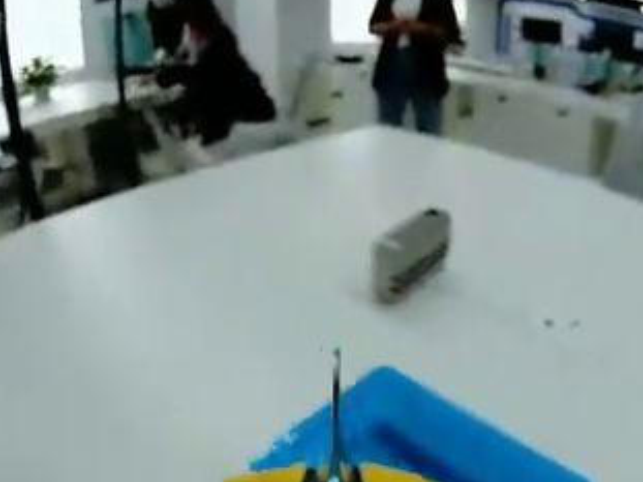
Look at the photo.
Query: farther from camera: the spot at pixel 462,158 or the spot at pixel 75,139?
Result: The spot at pixel 75,139, I'd say.
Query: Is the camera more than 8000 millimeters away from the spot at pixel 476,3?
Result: No
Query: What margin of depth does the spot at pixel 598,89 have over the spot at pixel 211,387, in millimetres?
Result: About 3381 millimeters.
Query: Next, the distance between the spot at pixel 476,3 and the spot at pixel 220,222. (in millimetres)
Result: Approximately 5664 millimeters.
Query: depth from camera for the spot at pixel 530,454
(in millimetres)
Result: I'd estimate 221 millimeters.
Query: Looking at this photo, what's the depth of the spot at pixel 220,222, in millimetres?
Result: Approximately 620 millimeters.
